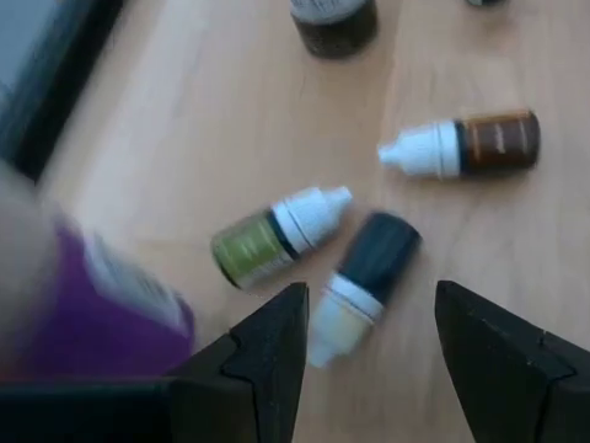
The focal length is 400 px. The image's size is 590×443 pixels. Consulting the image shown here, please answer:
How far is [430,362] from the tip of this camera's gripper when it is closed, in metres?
0.03

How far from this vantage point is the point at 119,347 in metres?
0.09

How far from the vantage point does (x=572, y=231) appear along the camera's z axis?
0.360ft

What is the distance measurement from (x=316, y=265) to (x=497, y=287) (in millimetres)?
57

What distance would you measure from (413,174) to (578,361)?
7.7 centimetres

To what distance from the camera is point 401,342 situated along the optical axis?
0.376ft

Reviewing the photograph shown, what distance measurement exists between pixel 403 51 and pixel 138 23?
14.8 centimetres

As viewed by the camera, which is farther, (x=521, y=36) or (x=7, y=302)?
(x=521, y=36)

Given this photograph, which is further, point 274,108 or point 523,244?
point 274,108

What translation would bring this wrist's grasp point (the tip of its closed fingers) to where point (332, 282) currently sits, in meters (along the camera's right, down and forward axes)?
(-0.010, -0.003, 0.007)

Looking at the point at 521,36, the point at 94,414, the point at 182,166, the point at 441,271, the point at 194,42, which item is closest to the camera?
the point at 94,414

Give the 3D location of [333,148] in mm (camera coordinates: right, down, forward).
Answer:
(15, -27, 149)

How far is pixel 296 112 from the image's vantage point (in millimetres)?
162

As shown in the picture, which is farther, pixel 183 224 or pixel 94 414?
pixel 183 224

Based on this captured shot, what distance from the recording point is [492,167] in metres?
0.11

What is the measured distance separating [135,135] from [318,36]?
0.09m

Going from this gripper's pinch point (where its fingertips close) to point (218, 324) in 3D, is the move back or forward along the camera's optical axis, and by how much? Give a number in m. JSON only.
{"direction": "forward", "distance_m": 0.029}

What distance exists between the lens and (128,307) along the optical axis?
92 millimetres

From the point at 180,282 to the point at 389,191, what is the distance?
8.2 cm

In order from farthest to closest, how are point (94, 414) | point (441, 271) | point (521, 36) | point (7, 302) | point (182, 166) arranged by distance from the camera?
point (182, 166), point (521, 36), point (441, 271), point (7, 302), point (94, 414)

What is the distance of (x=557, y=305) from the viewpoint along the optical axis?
10.4cm

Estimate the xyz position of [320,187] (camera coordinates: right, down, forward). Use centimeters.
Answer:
(0.9, -1.2, 14.5)

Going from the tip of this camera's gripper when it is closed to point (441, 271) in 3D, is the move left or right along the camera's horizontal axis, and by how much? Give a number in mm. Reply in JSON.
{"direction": "right", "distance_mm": 25}

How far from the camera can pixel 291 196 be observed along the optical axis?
147 millimetres

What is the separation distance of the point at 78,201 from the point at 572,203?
7.56 inches

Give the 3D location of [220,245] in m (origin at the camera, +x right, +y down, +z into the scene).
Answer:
(-0.023, 0.008, 0.128)

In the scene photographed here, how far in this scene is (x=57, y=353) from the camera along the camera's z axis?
7.5cm
